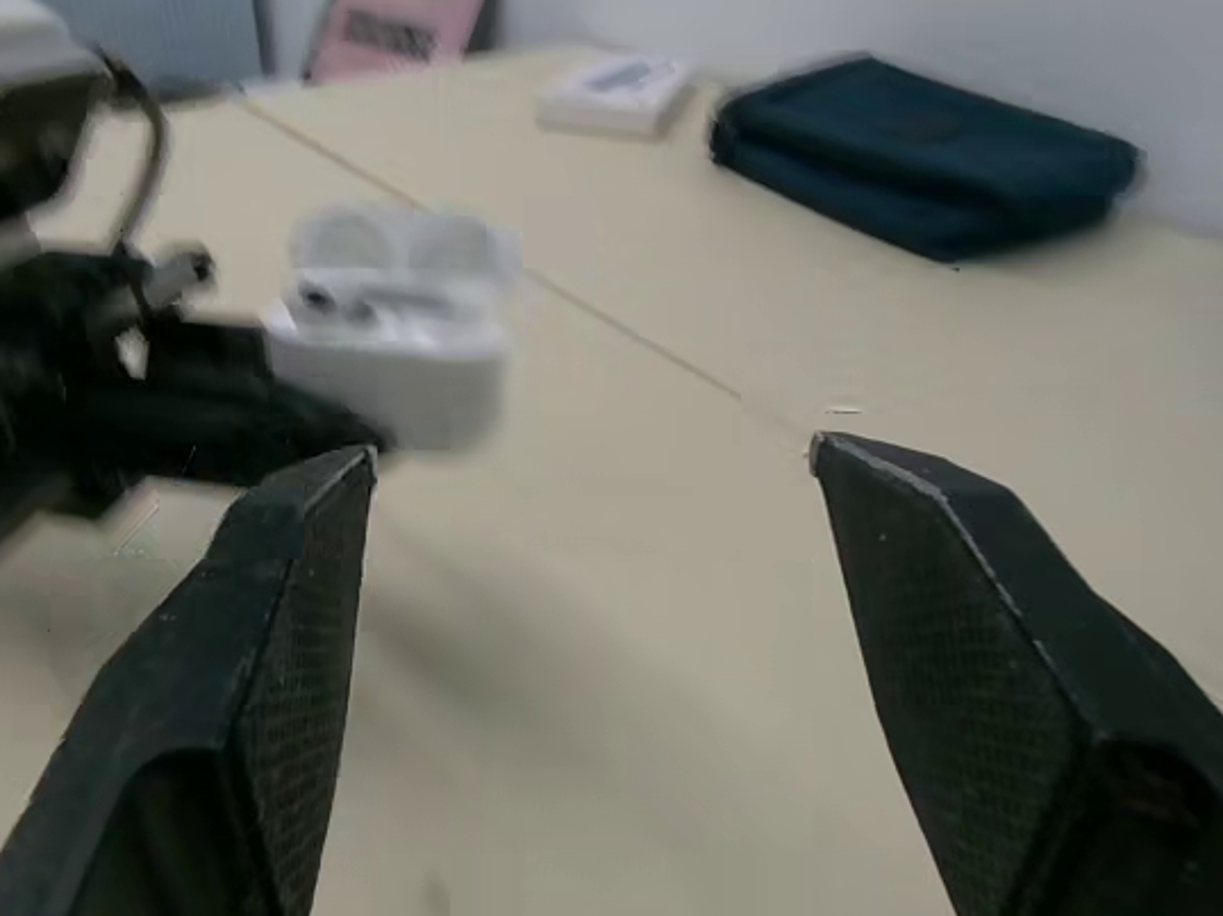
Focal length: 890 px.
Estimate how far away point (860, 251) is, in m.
0.532
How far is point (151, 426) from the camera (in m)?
0.203
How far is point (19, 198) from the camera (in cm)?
19.6
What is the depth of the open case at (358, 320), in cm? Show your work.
Actual size ≈ 5.5 cm
Opposite edges: (270, 308), (509, 343)
Size in pixels = √((509 − 270)² + (343 − 308)²) = 242 px
Distance from the camera = focal length × actual size ÷ size in pixels = 890 × 5.5 ÷ 242 = 20.2 cm
